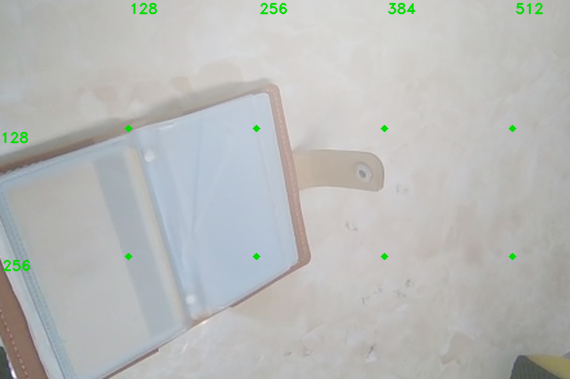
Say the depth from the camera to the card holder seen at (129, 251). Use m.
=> About 0.217 meters.
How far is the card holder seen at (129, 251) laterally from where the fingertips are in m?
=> 0.056 meters left.
